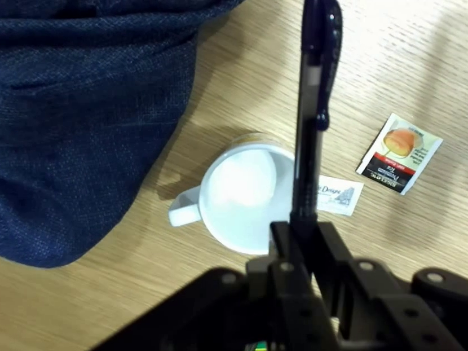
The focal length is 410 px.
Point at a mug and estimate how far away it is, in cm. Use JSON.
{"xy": [241, 199], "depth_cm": 39.6}
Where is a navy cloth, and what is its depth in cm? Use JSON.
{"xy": [25, 93], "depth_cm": 32.6}
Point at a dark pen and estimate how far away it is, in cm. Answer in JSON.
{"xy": [318, 100], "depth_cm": 14.2}
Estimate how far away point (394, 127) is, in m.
0.395
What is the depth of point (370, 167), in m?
0.412
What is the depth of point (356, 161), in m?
0.411
